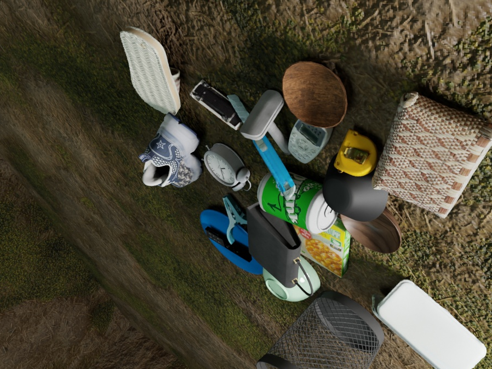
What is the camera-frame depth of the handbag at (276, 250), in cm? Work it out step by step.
Edge pixels: (254, 203), (290, 287)
Physical size parallel to the image plane: about 19.1 cm
Size in the image = sqrt((290 - 254)^2 + (287 - 203)^2) = 91 px
Focal length: about 500 px
Distance from the camera = focal length * physical size / size in the image = 500 * 19.1 / 91 = 104.9 cm
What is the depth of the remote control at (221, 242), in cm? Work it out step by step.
Edge pixels: (204, 229), (251, 257)
Physical size parallel to the image plane: about 14.2 cm
Size in the image = sqrt((251 - 204)^2 + (257 - 229)^2) = 55 px
Distance from the camera = focal length * physical size / size in the image = 500 * 14.2 / 55 = 129.1 cm
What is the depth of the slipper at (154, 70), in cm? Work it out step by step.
Edge pixels: (142, 30), (164, 113)
Physical size parallel to the image plane: about 16.5 cm
Size in the image = sqrt((164 - 142)^2 + (113 - 30)^2) = 86 px
Distance from the camera = focal length * physical size / size in the image = 500 * 16.5 / 86 = 95.9 cm
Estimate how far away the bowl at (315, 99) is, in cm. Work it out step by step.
Edge pixels: (315, 62), (315, 126)
Physical size parallel to the image plane: about 9.5 cm
Size in the image = 126 - 62 = 64 px
Distance from the camera = focal length * physical size / size in the image = 500 * 9.5 / 64 = 74.2 cm
